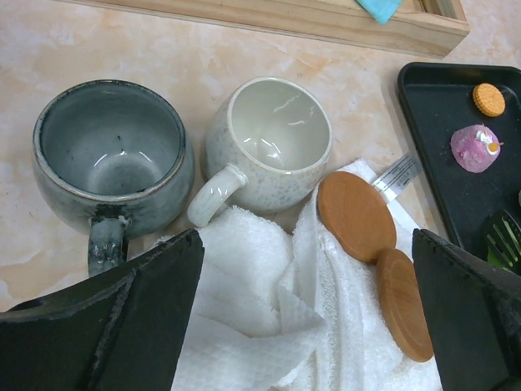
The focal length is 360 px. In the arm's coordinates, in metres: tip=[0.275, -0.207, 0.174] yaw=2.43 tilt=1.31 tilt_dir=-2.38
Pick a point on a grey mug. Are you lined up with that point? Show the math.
Grey mug: at (109, 162)
Going straight down, the gripper lands at: (253, 279)
Error right in the image ≈ -0.109 m
Error up in the image ≈ 0.091 m
Image right, in the arm's axes = (cos(yaw), sin(yaw)) = (cos(2.43), sin(2.43)) = (-0.757, 0.653)
Image up, in the arm's axes = (-sin(yaw), cos(yaw)) = (-0.653, -0.757)
Move = error right × image right + error up × image up = -0.109 × (-0.757, 0.653) + 0.091 × (-0.653, -0.757) = (0.023, -0.140) m
Goal = tip + move = (0.275, -0.207) + (0.023, -0.140) = (0.298, -0.347) m
Distance to move = √(0.023² + (-0.140)²) = 0.142 m
Lined up (within 0.02 m)? 0.142 ≥ 0.02, so no
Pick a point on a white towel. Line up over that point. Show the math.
White towel: at (256, 324)
Going straight down, the gripper lands at: (253, 279)
Error right in the image ≈ 0.001 m
Error up in the image ≈ -0.028 m
Image right, in the arm's axes = (cos(yaw), sin(yaw)) = (cos(2.43), sin(2.43)) = (-0.757, 0.653)
Image up, in the arm's axes = (-sin(yaw), cos(yaw)) = (-0.653, -0.757)
Move = error right × image right + error up × image up = 0.001 × (-0.757, 0.653) + (-0.028) × (-0.653, -0.757) = (0.018, 0.022) m
Goal = tip + move = (0.275, -0.207) + (0.018, 0.022) = (0.293, -0.185) m
Distance to move = √(0.018² + 0.022²) = 0.028 m
Lined up before moving (within 0.02 m)? 0.028 ≥ 0.02, so no
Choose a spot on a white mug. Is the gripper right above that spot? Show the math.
White mug: at (268, 144)
Going straight down, the gripper lands at: (253, 279)
Error right in the image ≈ 0.015 m
Error up in the image ≈ 0.129 m
Image right, in the arm's axes = (cos(yaw), sin(yaw)) = (cos(2.43), sin(2.43)) = (-0.757, 0.653)
Image up, in the arm's axes = (-sin(yaw), cos(yaw)) = (-0.653, -0.757)
Move = error right × image right + error up × image up = 0.015 × (-0.757, 0.653) + 0.129 × (-0.653, -0.757) = (-0.096, -0.088) m
Goal = tip + move = (0.275, -0.207) + (-0.096, -0.088) = (0.179, -0.295) m
Distance to move = √((-0.096)² + (-0.088)²) = 0.130 m
Lined up (within 0.02 m)? 0.130 ≥ 0.02, so no
